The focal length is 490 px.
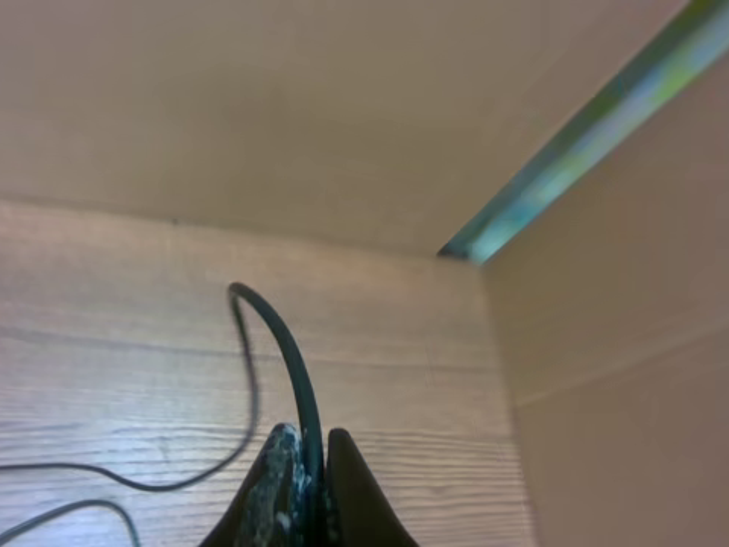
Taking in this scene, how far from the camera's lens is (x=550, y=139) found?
545 mm

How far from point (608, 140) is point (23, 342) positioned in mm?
650

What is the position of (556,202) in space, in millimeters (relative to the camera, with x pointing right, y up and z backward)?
(232, 86, -620)

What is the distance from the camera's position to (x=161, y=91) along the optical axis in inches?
17.43

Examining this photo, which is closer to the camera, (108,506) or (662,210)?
(108,506)

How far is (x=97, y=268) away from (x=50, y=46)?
24.2cm

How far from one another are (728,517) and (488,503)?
0.762ft

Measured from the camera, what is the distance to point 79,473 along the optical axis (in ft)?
1.450

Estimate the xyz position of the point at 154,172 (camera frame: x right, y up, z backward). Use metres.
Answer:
(-0.236, 0.114, -0.533)

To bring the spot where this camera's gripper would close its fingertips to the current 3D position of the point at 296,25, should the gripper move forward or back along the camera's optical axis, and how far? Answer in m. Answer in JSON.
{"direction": "forward", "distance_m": 0.306}

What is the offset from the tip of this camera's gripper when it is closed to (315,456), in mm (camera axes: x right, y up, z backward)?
(0, 4, 13)

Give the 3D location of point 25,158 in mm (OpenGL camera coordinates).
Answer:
(-365, 124, -496)

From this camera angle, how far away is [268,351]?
22.32 inches

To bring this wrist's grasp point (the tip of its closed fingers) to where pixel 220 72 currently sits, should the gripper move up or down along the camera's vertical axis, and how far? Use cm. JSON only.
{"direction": "up", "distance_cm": 21.6}

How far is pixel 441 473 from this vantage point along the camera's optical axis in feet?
1.874

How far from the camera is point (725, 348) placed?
1.379 ft

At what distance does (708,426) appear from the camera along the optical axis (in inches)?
16.77

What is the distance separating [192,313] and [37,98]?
26.7 cm

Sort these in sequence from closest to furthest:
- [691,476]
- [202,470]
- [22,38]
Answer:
[22,38]
[691,476]
[202,470]

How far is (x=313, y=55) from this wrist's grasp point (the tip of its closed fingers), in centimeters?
40.4

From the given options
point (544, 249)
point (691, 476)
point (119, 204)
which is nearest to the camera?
point (691, 476)

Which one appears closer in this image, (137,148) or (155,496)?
(155,496)

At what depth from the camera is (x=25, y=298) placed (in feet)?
1.628

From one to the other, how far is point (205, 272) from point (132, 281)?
0.084 meters

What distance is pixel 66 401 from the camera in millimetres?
465

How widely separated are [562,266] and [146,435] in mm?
496

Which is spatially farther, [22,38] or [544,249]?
[544,249]
